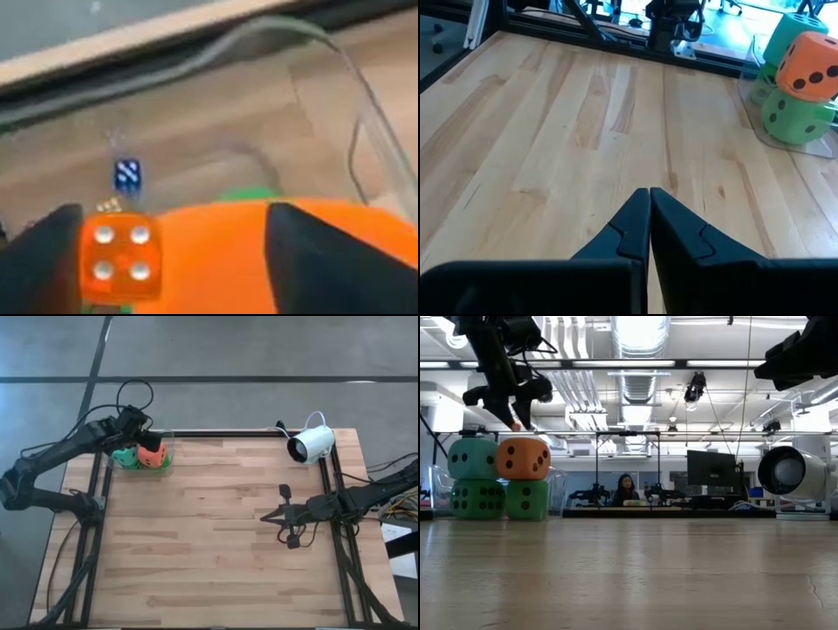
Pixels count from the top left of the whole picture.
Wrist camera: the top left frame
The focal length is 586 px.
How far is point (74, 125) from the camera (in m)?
0.327
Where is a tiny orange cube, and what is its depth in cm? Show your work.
Pixel: (121, 255)
Opposite edges: (119, 211), (119, 305)
Size in the image = 305 − 211 = 94 px
Actual size ≈ 1.6 cm
Depth = focal length × actual size ÷ size in the image = 586 × 1.6 ÷ 94 = 10.0 cm
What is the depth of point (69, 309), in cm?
8.7
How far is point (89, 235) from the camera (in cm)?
10.0
